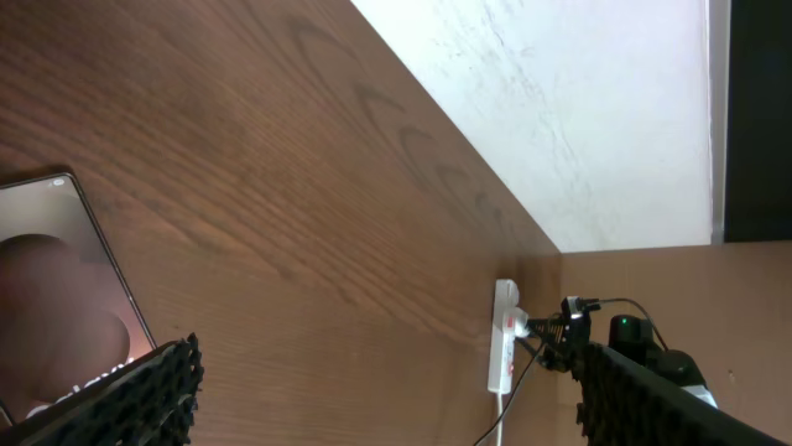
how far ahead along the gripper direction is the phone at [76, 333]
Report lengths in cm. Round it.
Roughly 12 cm
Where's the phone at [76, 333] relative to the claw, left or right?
Left
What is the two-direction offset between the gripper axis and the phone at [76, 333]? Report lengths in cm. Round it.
Left: 20 cm, down: 10 cm
